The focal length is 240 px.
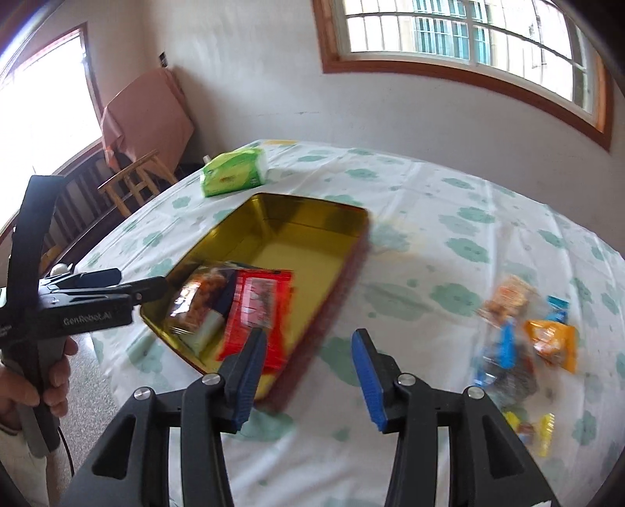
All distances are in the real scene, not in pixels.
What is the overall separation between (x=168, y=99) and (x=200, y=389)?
251.7 cm

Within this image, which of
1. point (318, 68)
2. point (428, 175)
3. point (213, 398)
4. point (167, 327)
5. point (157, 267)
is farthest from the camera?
point (318, 68)

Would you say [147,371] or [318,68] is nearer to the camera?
[147,371]

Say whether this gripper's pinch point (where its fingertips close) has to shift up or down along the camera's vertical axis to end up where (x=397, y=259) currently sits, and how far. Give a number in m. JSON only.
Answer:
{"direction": "up", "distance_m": 0.049}

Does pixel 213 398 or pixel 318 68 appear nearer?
pixel 213 398

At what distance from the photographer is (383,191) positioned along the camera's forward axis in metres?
0.390

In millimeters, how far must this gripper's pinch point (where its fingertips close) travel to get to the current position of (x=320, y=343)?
94

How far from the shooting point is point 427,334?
0.676 feet

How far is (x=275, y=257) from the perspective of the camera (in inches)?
12.16

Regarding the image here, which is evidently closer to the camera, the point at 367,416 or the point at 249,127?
the point at 367,416

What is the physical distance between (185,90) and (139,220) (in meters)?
2.060

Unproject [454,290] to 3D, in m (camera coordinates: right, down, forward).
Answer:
(0.164, 0.023, 0.234)

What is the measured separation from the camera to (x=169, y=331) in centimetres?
21.5

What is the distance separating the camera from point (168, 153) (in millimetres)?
1743

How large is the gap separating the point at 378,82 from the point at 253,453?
1342 mm

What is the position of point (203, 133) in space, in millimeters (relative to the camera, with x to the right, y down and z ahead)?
(-979, -1289, 1842)

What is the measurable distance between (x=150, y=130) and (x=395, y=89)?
1.973 meters

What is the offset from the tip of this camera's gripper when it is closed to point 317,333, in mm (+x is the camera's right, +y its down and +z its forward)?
(8, 20, 79)

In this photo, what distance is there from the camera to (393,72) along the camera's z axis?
786 millimetres

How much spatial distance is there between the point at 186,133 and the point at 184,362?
2339 millimetres

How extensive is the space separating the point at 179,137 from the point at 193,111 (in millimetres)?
292

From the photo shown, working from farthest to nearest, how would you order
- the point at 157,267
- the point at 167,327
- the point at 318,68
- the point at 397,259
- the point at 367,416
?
the point at 318,68, the point at 157,267, the point at 397,259, the point at 167,327, the point at 367,416

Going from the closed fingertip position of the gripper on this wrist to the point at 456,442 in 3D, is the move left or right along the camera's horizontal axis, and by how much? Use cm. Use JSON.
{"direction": "right", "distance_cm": 4.6}

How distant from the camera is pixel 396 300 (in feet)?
0.783

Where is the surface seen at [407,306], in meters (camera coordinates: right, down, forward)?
(0.103, 0.038, 0.231)

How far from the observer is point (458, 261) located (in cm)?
26.2

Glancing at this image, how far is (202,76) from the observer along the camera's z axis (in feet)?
4.524
